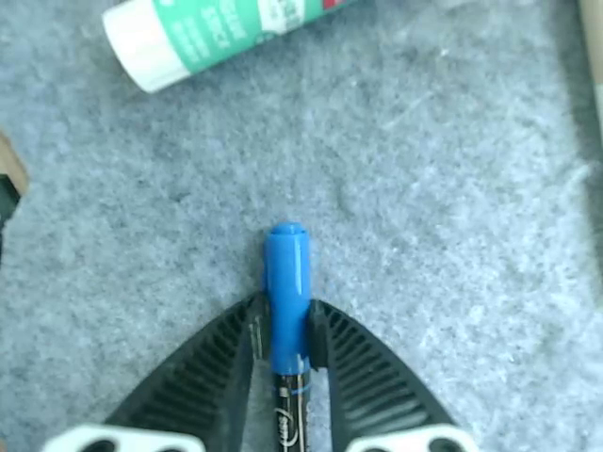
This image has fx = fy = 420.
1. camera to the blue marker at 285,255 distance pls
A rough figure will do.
approx. 11 cm
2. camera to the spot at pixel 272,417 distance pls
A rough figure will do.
approx. 13 cm
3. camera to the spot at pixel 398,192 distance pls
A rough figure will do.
approx. 12 cm
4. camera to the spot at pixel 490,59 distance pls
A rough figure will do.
approx. 11 cm
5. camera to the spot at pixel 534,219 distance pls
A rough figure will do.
approx. 12 cm
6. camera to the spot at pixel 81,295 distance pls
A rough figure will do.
approx. 12 cm
